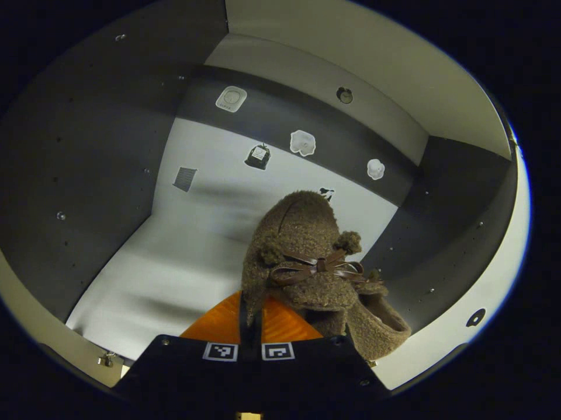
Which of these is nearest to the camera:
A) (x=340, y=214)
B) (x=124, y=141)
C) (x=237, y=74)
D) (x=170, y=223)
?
(x=124, y=141)

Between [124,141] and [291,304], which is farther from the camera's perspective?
[124,141]

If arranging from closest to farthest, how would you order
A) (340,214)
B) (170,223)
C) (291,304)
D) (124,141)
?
1. (291,304)
2. (124,141)
3. (170,223)
4. (340,214)

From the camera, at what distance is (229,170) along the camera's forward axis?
0.313 meters

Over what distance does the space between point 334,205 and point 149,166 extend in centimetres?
35.6

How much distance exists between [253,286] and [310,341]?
0.066 meters

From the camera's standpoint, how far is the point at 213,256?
0.987 feet

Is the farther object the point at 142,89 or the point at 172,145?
the point at 172,145

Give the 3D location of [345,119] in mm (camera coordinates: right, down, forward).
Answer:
(129, -191, 299)

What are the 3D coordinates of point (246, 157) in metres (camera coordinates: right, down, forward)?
(-0.057, -0.104, 0.307)

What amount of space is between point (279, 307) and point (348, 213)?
33.1 centimetres

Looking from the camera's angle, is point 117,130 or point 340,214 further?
point 340,214

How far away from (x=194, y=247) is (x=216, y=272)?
2.65 inches

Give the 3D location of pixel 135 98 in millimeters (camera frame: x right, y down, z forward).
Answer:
(-140, -134, 113)

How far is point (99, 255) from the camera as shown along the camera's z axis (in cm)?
13.9

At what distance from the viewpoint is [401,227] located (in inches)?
15.52

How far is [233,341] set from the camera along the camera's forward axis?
0.221 ft

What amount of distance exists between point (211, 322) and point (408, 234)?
451mm

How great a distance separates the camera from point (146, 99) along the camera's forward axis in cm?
13.4

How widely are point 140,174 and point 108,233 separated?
0.110m

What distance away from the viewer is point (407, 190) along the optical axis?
0.396 metres

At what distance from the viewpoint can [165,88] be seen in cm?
16.0

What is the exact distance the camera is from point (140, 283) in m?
0.172
